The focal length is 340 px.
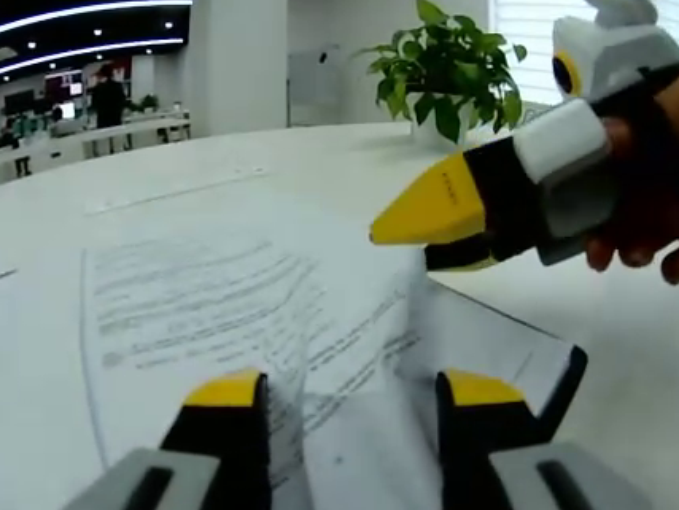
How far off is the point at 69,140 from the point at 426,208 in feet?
7.62

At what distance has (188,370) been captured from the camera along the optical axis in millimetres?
125

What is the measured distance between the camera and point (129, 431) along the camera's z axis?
3.65 inches

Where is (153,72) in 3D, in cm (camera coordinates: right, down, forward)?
(-382.6, -357.1, 524.2)

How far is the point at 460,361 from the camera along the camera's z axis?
0.13 metres

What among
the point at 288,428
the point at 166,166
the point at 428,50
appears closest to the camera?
the point at 288,428

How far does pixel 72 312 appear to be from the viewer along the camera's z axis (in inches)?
5.90

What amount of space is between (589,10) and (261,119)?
9.044ft

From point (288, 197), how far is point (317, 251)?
160mm

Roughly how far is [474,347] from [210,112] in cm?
274.6

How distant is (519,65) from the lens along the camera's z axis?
1807 mm

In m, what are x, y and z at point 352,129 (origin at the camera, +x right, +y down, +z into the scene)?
(0.041, -0.417, 1.058)

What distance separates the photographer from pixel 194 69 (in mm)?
2413

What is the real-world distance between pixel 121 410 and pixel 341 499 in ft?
0.29

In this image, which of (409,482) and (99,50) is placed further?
(99,50)

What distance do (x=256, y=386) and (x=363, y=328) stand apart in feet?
0.21

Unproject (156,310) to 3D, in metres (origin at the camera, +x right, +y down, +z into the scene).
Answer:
(-0.099, 0.032, 0.160)

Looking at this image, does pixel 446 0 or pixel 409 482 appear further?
pixel 446 0

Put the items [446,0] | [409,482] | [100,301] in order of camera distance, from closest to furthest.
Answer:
1. [409,482]
2. [100,301]
3. [446,0]

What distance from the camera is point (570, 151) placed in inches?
3.59

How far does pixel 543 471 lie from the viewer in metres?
0.05

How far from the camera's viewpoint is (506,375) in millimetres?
120

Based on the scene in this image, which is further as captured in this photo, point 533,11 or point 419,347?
point 533,11
